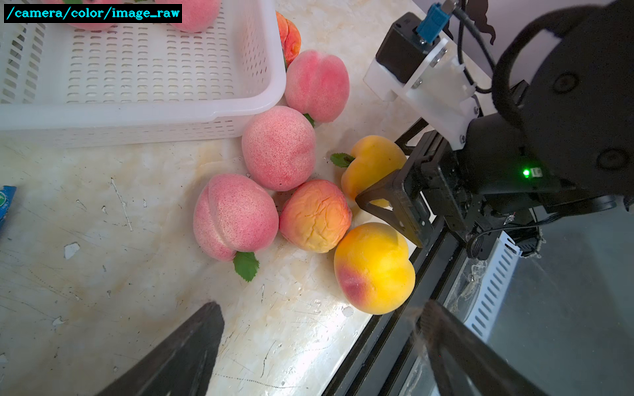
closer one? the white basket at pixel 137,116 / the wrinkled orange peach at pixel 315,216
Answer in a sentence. Measured from the camera, the closer of the white basket at pixel 137,116 and the wrinkled orange peach at pixel 315,216 is the white basket.
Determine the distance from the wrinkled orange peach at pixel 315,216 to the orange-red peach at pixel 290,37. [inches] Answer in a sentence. The distance of the wrinkled orange peach at pixel 315,216 from the orange-red peach at pixel 290,37 is about 8.6 in.
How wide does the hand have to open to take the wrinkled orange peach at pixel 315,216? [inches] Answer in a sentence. Side to side, the width of the wrinkled orange peach at pixel 315,216 is about 2.5 in.
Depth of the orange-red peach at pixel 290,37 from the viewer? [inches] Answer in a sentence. The distance between the lens and the orange-red peach at pixel 290,37 is 11.0 in.
